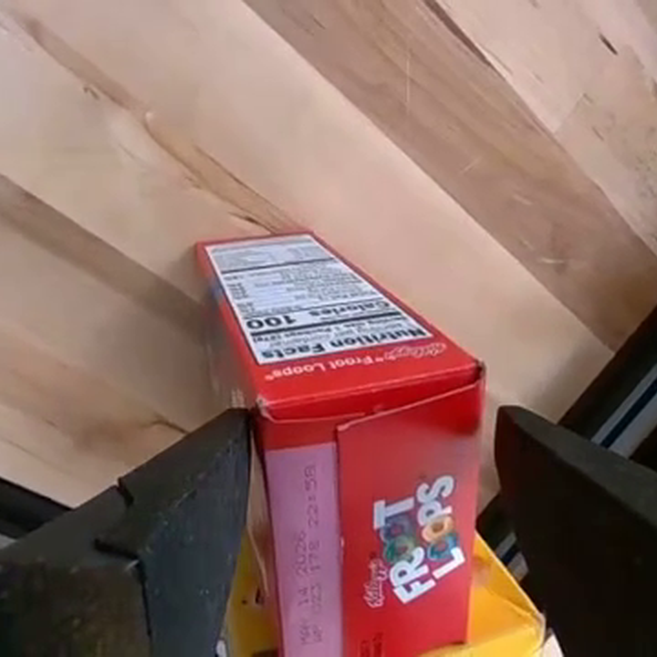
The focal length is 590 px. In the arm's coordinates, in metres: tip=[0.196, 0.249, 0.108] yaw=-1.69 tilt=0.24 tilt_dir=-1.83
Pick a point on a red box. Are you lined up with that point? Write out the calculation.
Red box: at (360, 384)
Spot straight below the gripper: (379, 429)
Error right in the picture ≈ -0.004 m
Error up in the picture ≈ 0.012 m
Picture right, in the arm's axes = (cos(yaw), sin(yaw)) = (cos(-1.69), sin(-1.69)) = (-0.119, -0.993)
Picture up, in the arm's axes = (-sin(yaw), cos(yaw)) = (0.993, -0.119)
Move = error right * picture right + error up * picture up = -0.004 * (-0.119, -0.993) + 0.012 * (0.993, -0.119) = (0.012, 0.003) m
Target = tip + move = (0.196, 0.249) + (0.012, 0.003) = (0.208, 0.252) m
Length of the move = sqrt(0.012^2 + 0.003^2) = 0.012 m
Lined up (within 0.02 m)? 0.012 < 0.02, so yes
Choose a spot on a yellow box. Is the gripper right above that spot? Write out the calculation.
Yellow box: at (506, 626)
Spot straight below the gripper: (379, 429)
Error right in the picture ≈ 0.031 m
Error up in the picture ≈ -0.054 m
Picture right, in the arm's axes = (cos(yaw), sin(yaw)) = (cos(-1.69), sin(-1.69)) = (-0.119, -0.993)
Picture up, in the arm's axes = (-sin(yaw), cos(yaw)) = (0.993, -0.119)
Move = error right * picture right + error up * picture up = 0.031 * (-0.119, -0.993) + (-0.054) * (0.993, -0.119) = (-0.057, -0.024) m
Target = tip + move = (0.196, 0.249) + (-0.057, -0.024) = (0.139, 0.225) m
Length of the move = sqrt((-0.057)^2 + (-0.024)^2) = 0.062 m
Lined up (within 0.02 m)? 0.062 >= 0.02, so no
